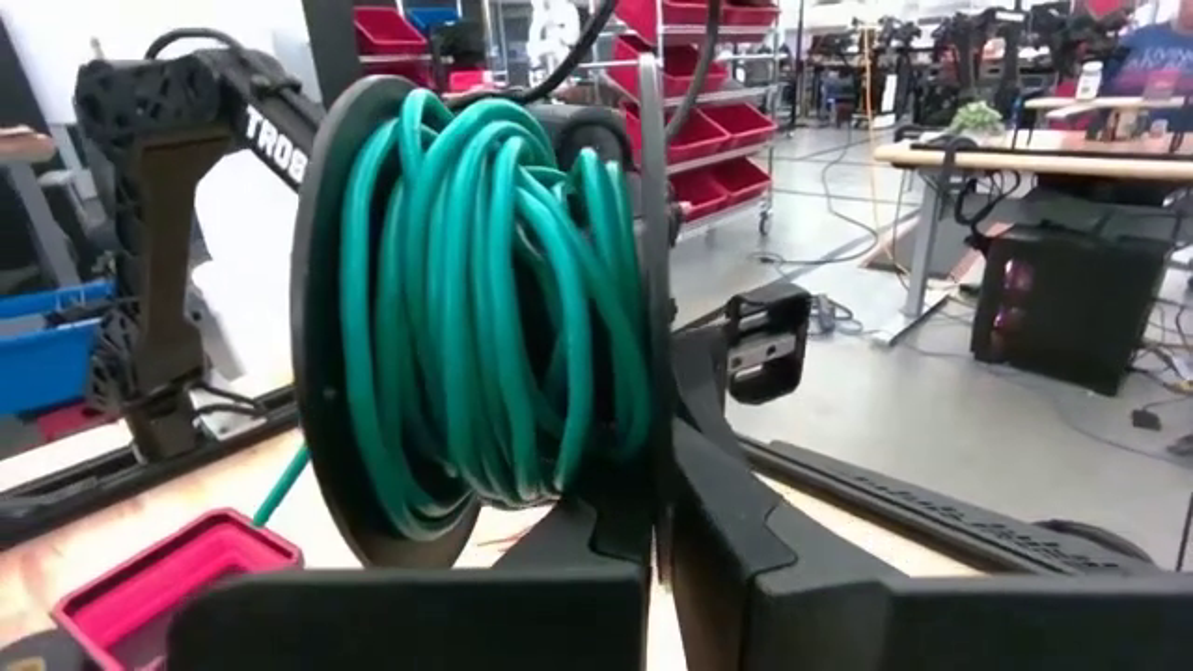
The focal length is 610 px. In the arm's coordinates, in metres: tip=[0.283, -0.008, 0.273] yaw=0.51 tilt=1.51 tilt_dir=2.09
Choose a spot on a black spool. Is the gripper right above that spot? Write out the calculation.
Black spool: at (329, 336)
Where the gripper would land: (657, 441)
Offset right in the image ≈ -0.046 m
Offset up in the image ≈ -0.013 m (measured parallel to the ground, though from here the point appears above the landing spot)
Image right, in the arm's axes = (cos(yaw), sin(yaw)) = (cos(0.51), sin(0.51)) = (0.873, 0.488)
Image up, in the arm's axes = (-sin(yaw), cos(yaw)) = (-0.488, 0.873)
Move = offset right × image right + offset up × image up = -0.046 × (0.873, 0.488) + (-0.013) × (-0.488, 0.873) = (-0.034, -0.034) m
Target = tip + move = (0.283, -0.008) + (-0.034, -0.034) = (0.249, -0.042) m
Distance to move = √((-0.034)² + (-0.034)²) = 0.048 m
Lined up (within 0.02 m)? 0.048 ≥ 0.02, so no
